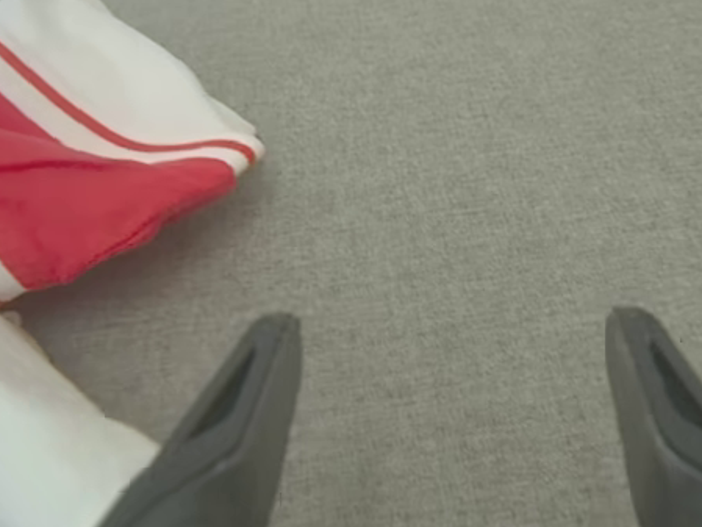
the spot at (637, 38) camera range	0.288 m
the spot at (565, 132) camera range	0.250 m
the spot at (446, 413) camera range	0.181 m
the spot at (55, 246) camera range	0.208 m
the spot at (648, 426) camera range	0.085 m
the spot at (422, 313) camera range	0.203 m
